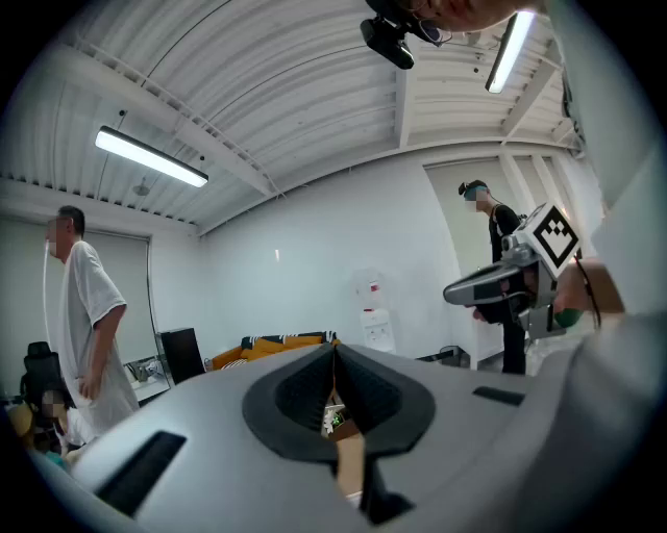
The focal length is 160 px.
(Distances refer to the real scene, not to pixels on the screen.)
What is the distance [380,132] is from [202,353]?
4596mm

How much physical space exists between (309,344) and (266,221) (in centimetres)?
199.6

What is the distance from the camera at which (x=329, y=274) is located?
2100 millimetres

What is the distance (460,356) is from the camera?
1.368m

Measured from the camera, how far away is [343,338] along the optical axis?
200.1cm

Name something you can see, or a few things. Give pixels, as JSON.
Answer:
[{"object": "flower box", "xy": [336, 419]}]

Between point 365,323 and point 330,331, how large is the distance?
0.628 m

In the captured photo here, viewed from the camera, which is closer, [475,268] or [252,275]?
[475,268]

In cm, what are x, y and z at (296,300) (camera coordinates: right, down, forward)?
(-52.2, 48.0, 220.4)

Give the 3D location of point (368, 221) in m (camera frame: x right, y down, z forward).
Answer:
(0.469, -0.608, 2.007)

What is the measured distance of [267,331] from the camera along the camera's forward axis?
2313 mm

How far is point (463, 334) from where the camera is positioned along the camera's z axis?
1408 millimetres

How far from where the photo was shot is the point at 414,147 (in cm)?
171.1

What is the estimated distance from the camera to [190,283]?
2.415 m

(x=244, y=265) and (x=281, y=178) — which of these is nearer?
(x=281, y=178)

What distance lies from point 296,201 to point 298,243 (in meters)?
0.675

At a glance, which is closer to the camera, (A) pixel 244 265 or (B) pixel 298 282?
(B) pixel 298 282

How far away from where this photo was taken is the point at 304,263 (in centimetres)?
220.3
